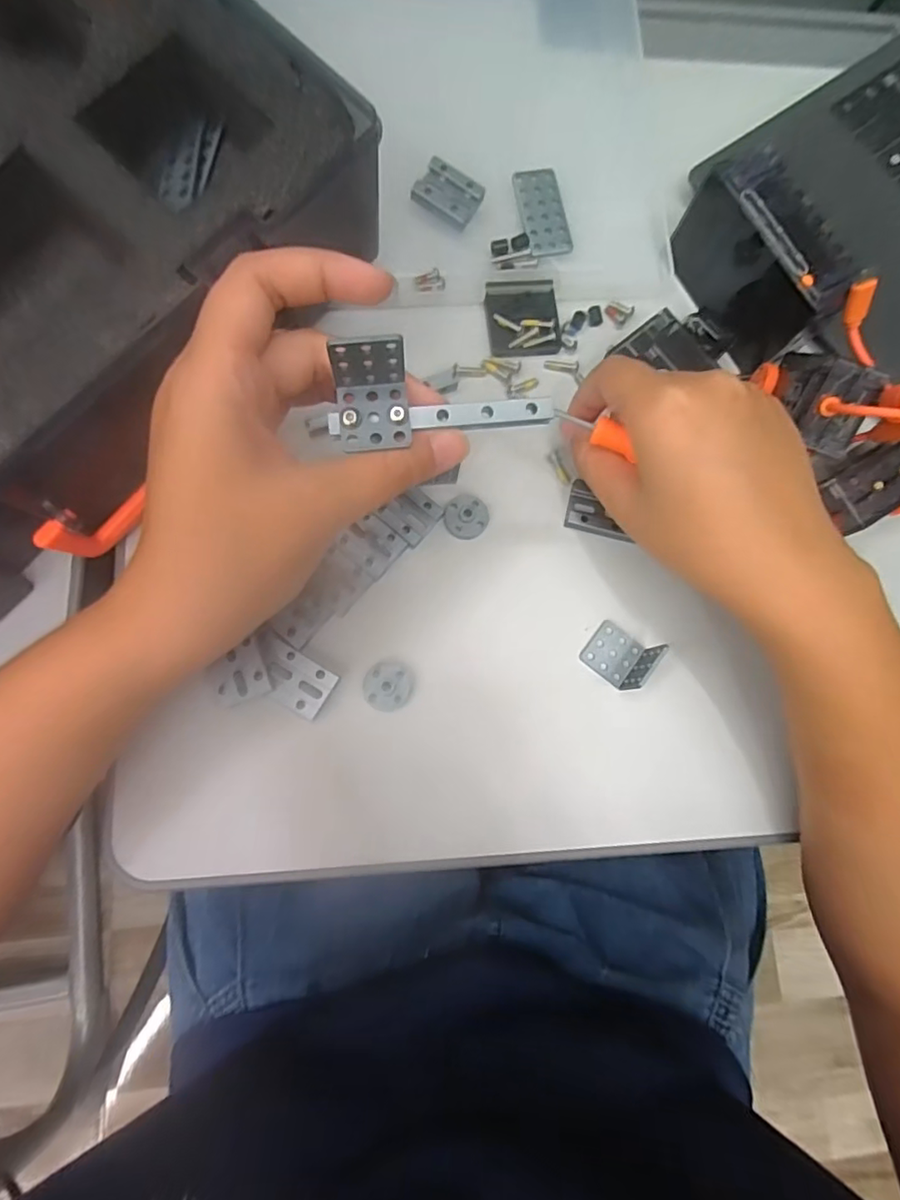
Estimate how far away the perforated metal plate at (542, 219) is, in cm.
30.9
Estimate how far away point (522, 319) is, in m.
0.300
